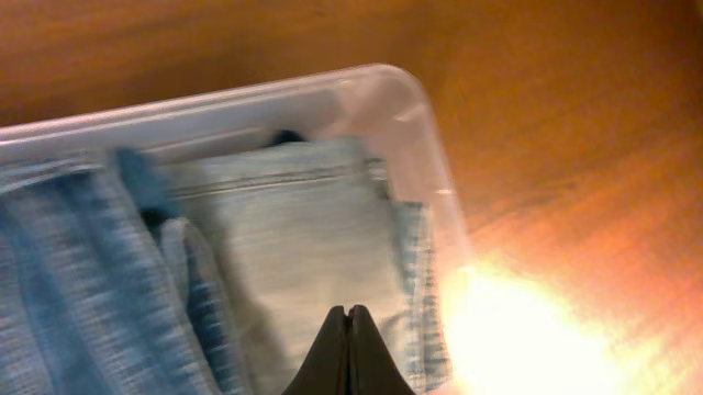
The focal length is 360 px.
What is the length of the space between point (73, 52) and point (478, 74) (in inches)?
15.58

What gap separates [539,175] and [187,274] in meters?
0.390

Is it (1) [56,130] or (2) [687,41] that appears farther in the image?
(2) [687,41]

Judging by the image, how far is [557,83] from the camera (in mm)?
443

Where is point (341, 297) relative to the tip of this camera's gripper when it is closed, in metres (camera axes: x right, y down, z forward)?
(-0.006, 0.030, 0.135)

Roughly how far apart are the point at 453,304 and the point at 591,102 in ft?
1.057

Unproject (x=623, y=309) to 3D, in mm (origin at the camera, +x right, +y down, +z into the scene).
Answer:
(336, 138, 437)

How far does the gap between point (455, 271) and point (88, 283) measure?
1.030ft

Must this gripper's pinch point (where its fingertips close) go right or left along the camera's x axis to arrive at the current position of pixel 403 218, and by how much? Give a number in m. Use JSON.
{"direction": "right", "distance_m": 0.034}

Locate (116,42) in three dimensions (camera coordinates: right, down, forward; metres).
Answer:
(-0.203, -0.135, 0.304)

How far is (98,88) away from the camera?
0.297m

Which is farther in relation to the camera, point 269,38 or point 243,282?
point 269,38

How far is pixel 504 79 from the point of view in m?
0.420

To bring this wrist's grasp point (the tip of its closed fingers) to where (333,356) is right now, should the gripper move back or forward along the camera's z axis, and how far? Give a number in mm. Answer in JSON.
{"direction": "back", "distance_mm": 28}

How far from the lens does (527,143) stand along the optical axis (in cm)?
42.0

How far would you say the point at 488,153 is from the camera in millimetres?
402

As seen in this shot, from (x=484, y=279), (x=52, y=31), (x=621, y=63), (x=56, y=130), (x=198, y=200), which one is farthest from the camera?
(x=621, y=63)

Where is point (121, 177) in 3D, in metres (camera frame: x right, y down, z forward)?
(-0.118, -0.011, 0.181)

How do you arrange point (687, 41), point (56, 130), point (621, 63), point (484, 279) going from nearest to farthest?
point (56, 130), point (484, 279), point (621, 63), point (687, 41)

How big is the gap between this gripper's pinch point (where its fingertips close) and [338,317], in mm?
12

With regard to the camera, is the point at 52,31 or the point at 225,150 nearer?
the point at 225,150

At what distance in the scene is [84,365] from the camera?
0.179 metres

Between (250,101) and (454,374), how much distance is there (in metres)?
0.328

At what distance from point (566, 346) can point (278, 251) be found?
1.212 ft

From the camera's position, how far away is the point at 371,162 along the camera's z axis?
0.720 feet

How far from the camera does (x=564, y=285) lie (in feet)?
1.360

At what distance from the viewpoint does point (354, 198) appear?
21.5 centimetres
